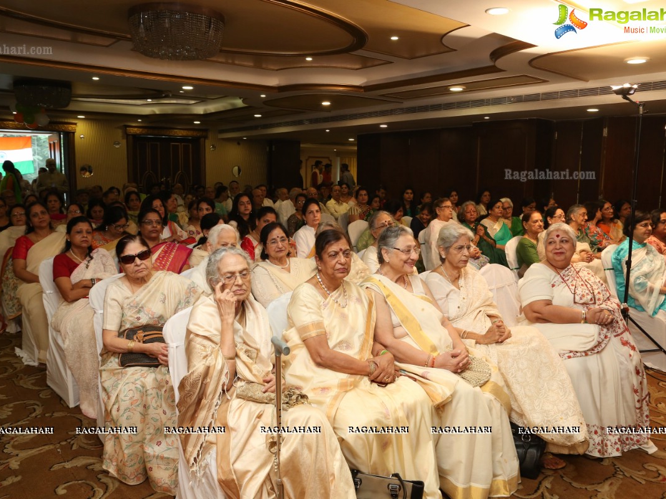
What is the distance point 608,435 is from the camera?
9.99ft

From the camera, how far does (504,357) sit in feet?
9.77

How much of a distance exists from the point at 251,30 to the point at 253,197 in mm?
3708

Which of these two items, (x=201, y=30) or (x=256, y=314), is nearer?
(x=256, y=314)

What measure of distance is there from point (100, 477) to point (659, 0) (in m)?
4.63

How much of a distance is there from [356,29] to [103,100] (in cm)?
796

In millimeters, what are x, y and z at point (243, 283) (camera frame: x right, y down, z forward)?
(-391, 148, 2387)

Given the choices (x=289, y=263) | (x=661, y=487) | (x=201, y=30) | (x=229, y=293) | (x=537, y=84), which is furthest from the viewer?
(x=537, y=84)

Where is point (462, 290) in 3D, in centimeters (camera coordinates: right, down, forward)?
(76, 24, 322)

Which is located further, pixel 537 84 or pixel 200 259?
pixel 537 84

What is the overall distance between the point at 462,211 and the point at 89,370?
4.48 metres

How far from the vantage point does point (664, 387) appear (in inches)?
162

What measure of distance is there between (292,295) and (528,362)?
1.33 m

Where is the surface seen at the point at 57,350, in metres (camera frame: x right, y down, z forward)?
(-1.89, 0.69, 3.76)

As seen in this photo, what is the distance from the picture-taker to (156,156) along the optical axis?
1368 cm

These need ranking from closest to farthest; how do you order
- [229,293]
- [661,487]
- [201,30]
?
[229,293] → [661,487] → [201,30]

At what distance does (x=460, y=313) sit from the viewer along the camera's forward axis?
317 cm

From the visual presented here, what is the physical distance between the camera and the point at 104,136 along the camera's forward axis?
13.1m

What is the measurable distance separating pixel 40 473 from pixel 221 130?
1207 centimetres

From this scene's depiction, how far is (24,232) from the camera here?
18.4 ft

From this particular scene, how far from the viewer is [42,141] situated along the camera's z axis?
13.6 m

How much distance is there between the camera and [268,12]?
4.62 m
